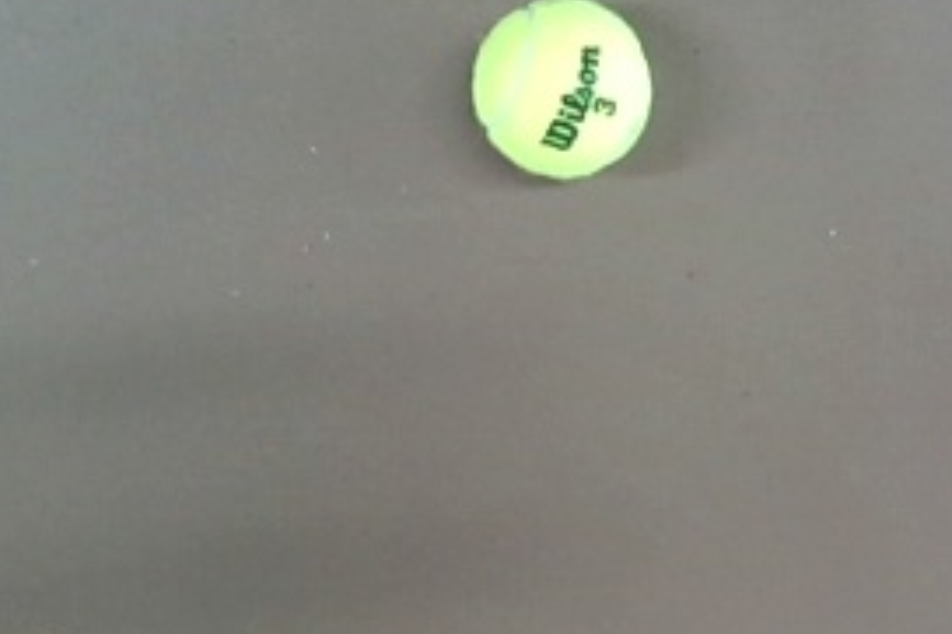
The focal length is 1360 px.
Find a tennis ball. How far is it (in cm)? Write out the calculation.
Position in the image: (565, 92)
Endpoints: (521, 7), (601, 167)
Size in the image = sqrt((601 - 521)^2 + (167 - 7)^2) = 179 px
Actual size: about 6.5 cm
Depth = focal length * actual size / size in the image = 1360 * 6.5 / 179 = 49.4 cm
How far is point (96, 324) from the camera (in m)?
0.58
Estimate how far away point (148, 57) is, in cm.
55.5
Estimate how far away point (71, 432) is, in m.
0.59
